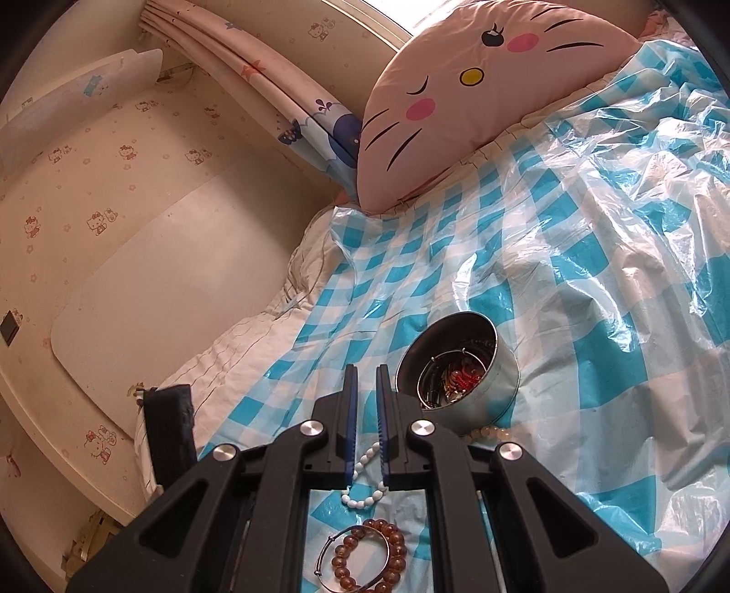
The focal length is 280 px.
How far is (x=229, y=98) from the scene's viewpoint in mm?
1037

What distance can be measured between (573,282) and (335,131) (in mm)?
998

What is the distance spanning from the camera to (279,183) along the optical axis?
46.92 inches

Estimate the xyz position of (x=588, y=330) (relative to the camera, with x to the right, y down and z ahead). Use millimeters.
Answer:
(159, 18, 154)

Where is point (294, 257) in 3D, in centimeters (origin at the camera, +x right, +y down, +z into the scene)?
(-25.7, -17.4, 97.5)

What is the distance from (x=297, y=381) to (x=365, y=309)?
17.9cm

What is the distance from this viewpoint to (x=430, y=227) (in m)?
0.637

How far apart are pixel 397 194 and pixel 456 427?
82.5 centimetres

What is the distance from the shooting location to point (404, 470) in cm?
6.7

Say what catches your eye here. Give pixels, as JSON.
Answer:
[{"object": "white bracelet", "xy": [362, 475]}, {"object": "silver bangle", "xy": [365, 561]}]

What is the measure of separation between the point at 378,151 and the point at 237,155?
0.738 metres

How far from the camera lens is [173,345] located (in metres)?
0.718

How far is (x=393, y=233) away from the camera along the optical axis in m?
0.783

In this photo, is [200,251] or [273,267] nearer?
[200,251]

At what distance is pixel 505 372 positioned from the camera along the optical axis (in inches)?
7.36

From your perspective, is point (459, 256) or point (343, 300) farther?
point (343, 300)

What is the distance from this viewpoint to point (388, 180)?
2.774 ft

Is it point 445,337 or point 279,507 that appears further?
point 445,337
